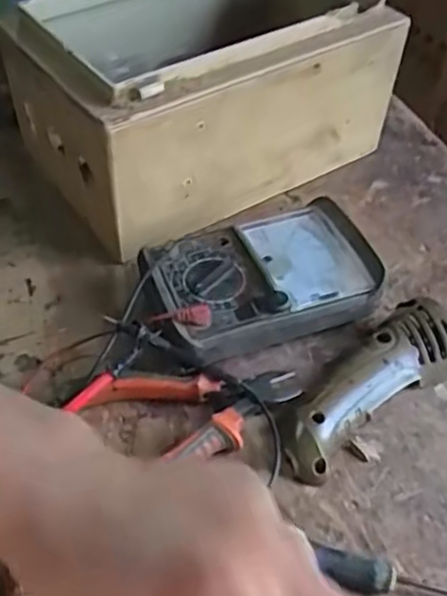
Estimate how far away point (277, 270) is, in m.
0.475
